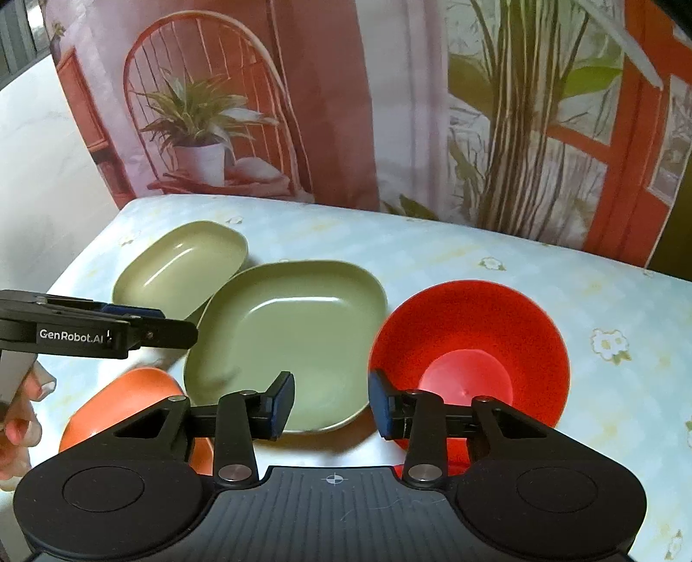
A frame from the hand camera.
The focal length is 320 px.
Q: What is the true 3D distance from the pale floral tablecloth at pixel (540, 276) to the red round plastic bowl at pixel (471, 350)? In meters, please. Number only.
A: 0.137
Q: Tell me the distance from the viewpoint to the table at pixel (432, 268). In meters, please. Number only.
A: 0.292
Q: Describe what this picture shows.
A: Black grippers reach over green, orange and red dishes on a pale flowered surface, with a printed backdrop of a chair, plants and a reddish door or window frame behind.
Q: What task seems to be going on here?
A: Someone seems to be using hand-held grippers to handle or sort dishes on a table.
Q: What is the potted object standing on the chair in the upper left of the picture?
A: It is a leafy green plant in a pale pot, shown on the printed backdrop.
